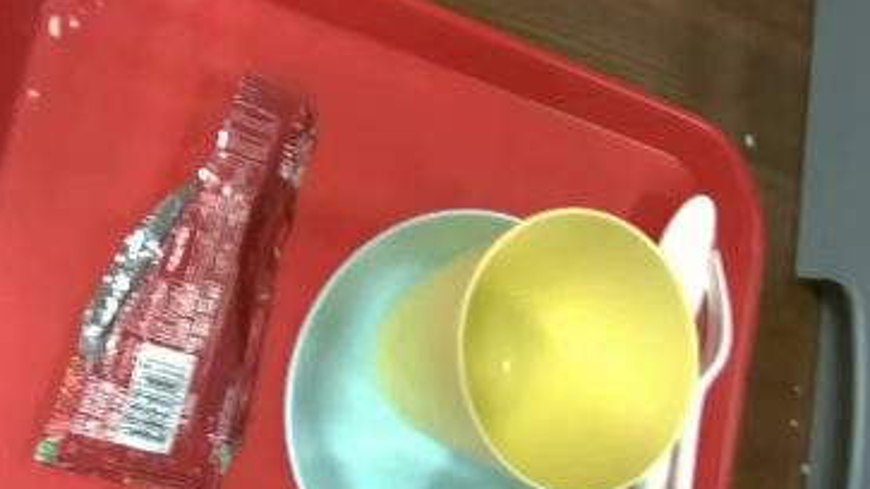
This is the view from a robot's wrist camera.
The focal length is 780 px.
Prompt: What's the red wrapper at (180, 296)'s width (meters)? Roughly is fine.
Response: roughly 0.05 meters

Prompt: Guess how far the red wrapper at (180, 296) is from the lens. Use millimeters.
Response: roughly 240 millimeters

